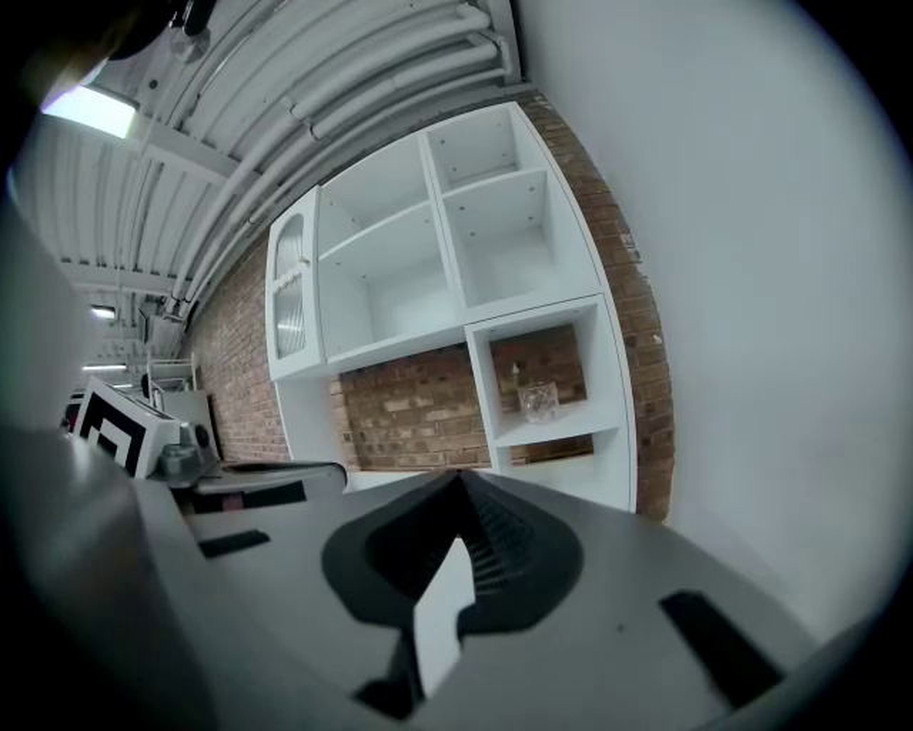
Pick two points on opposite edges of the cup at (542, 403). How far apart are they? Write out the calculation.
Real size: about 8.4 cm
Endpoints: (521, 407), (558, 401)
Size in the image = sqrt((558 - 521)^2 + (407 - 401)^2) = 37 px
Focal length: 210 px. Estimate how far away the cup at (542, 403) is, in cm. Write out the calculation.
Distance = focal length * real size / size in the image = 210 * 8.4 / 37 = 47.7 cm
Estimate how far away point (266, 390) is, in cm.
114.2
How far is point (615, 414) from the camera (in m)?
0.380
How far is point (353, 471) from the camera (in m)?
0.865
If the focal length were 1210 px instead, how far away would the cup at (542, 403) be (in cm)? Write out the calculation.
Distance = focal length * real size / size in the image = 1210 * 8.4 / 37 = 274.7 cm
